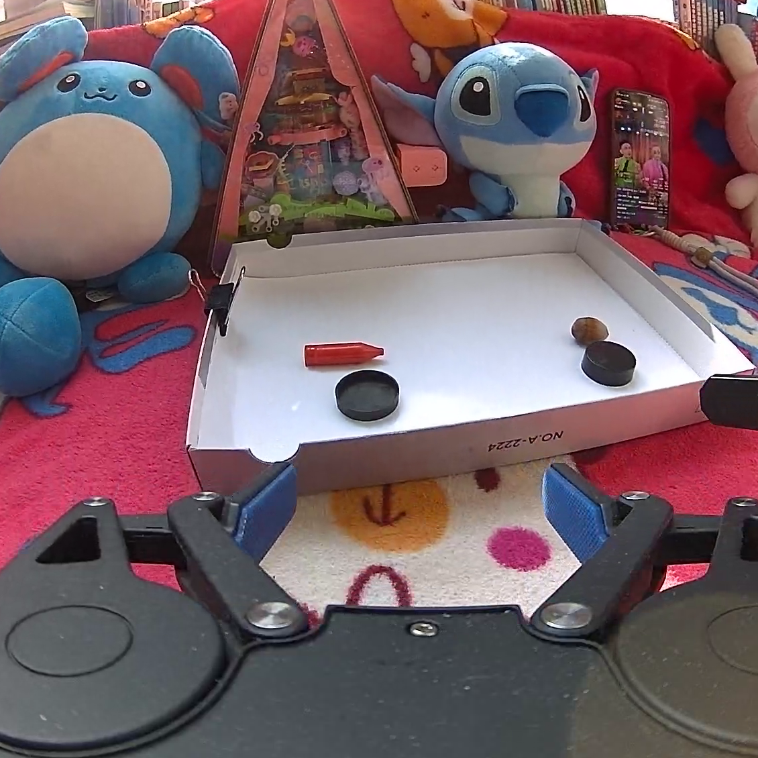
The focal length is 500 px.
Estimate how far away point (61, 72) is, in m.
0.26
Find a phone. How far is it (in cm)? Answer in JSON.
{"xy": [641, 161], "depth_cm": 48.6}
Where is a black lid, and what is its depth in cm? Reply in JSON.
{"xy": [367, 396], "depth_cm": 25.9}
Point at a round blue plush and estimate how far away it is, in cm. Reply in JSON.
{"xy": [78, 182], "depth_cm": 26.9}
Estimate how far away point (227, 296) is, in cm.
28.6
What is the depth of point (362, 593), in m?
0.17
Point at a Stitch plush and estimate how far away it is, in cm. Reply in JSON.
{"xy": [520, 128], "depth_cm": 36.1}
